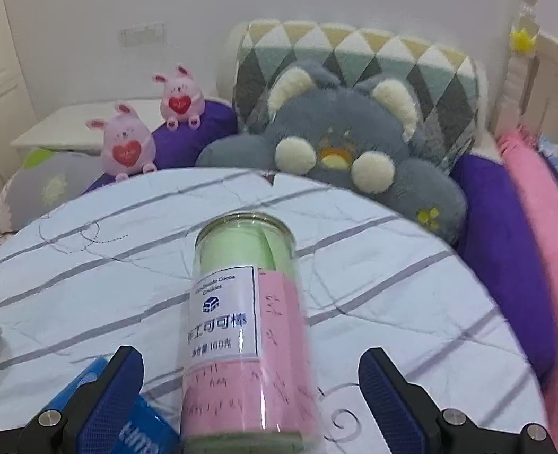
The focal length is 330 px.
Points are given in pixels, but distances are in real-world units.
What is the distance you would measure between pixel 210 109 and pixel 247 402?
0.806 metres

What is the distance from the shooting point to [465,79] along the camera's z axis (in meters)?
0.681

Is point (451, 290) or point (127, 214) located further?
point (127, 214)

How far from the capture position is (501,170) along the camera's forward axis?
0.647m

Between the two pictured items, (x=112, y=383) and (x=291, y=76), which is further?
(x=291, y=76)

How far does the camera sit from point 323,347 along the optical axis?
196 mm

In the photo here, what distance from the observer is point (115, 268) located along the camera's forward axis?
24.3 cm

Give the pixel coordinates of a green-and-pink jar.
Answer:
(250, 327)

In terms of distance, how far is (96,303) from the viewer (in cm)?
21.6

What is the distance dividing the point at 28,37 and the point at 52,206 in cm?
112.9

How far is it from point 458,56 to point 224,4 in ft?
2.353

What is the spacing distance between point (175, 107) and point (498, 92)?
36.30 inches

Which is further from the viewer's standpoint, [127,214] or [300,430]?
[127,214]

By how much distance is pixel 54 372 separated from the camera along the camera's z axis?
170 mm

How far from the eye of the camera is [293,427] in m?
0.110

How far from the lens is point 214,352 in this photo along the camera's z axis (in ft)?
0.428

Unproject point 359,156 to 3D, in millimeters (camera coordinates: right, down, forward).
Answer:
(175, -155, 689)

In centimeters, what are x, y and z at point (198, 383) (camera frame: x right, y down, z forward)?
(-3.3, 6.5, 12.4)
